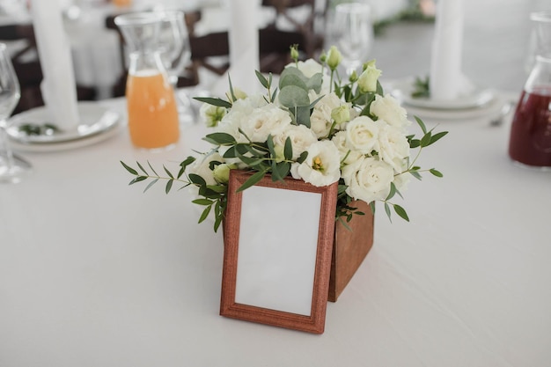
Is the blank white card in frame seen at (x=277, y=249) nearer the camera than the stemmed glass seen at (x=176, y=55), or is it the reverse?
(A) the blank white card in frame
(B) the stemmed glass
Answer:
A
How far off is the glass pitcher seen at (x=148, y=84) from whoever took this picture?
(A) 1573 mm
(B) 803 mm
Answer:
A
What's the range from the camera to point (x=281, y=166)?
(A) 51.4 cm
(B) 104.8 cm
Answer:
B
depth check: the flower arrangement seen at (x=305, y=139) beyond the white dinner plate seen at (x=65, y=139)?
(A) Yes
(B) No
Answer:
B
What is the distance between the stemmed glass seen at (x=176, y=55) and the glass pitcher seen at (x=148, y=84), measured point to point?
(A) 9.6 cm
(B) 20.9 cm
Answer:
B
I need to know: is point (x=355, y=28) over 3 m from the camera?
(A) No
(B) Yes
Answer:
A
